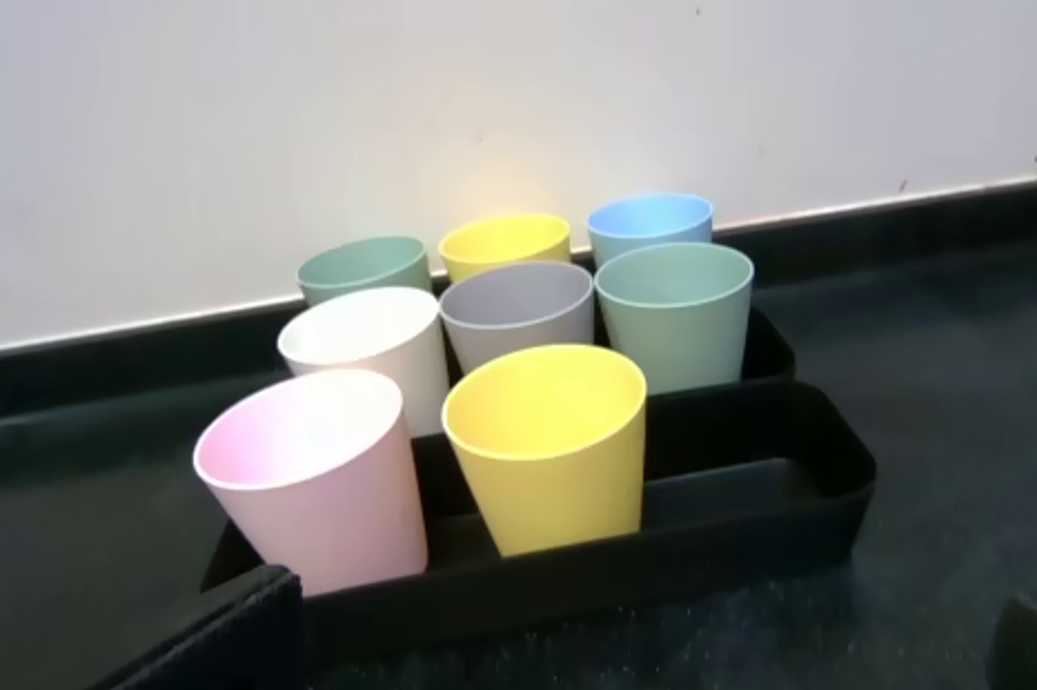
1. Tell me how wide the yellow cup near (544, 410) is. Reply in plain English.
Side to side, the width of the yellow cup near (544, 410) is about 7 centimeters.
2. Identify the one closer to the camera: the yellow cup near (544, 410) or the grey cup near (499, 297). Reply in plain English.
The yellow cup near (544, 410) and the grey cup near (499, 297) differ in depth, and the closer of them is the yellow cup.
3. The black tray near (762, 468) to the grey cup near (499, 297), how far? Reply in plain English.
The distance of the black tray near (762, 468) from the grey cup near (499, 297) is about 17 centimeters.
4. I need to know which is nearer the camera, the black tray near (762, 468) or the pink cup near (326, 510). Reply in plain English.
Of the black tray near (762, 468) and the pink cup near (326, 510), the lower depth value goes to the pink cup.
